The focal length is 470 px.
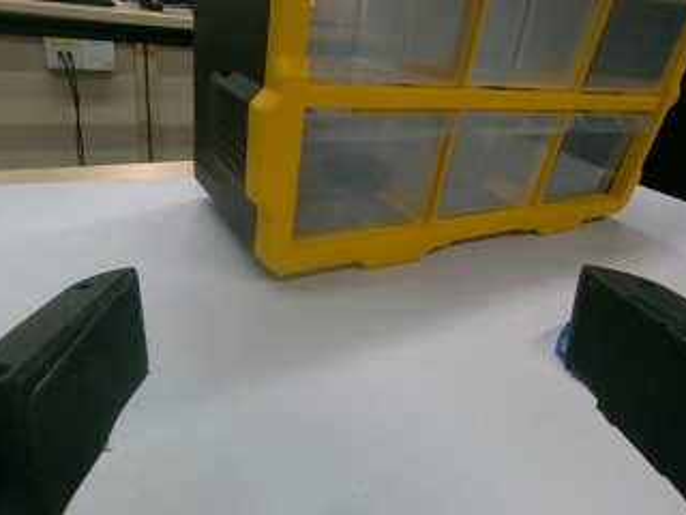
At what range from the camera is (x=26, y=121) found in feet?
3.772

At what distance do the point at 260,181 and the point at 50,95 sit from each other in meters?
1.221

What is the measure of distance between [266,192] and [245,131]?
0.038 meters

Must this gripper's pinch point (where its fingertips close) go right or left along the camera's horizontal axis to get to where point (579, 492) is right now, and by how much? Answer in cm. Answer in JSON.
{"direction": "right", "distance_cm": 9.6}

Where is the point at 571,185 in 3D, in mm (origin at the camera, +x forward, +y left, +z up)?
(439, -207, 66)

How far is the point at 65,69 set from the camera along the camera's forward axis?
3.756ft

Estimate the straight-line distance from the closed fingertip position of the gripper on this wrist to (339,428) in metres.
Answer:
0.113

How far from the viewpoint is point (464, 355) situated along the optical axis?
26.3cm

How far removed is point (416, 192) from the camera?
0.336 meters

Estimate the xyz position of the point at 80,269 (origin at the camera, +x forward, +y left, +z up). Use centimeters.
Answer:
(27.1, 16.0, -0.7)

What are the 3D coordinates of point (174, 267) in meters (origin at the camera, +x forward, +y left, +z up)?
(0.291, 0.108, -0.006)

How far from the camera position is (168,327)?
0.792 ft

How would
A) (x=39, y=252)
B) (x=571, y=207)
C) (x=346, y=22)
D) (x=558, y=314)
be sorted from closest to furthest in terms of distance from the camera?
(x=346, y=22), (x=39, y=252), (x=558, y=314), (x=571, y=207)

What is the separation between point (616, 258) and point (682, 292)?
5.2cm

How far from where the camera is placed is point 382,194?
31.9cm

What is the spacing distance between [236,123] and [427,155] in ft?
0.433

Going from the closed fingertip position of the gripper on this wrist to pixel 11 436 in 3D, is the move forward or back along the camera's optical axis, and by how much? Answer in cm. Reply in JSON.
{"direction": "back", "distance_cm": 5.7}

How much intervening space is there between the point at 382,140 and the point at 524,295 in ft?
0.476

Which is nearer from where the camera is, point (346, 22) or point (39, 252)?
point (346, 22)

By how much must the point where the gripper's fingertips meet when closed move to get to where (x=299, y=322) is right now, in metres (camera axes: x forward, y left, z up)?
(0.150, 0.027, -0.030)

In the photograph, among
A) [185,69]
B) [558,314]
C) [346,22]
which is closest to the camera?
[346,22]

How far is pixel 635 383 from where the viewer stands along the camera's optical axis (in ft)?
0.263

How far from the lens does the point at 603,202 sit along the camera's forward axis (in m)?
0.457

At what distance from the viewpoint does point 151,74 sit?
1275 millimetres

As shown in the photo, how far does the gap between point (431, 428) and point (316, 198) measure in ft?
0.488

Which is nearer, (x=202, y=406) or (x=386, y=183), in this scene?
(x=202, y=406)

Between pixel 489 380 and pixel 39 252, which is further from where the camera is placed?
pixel 39 252
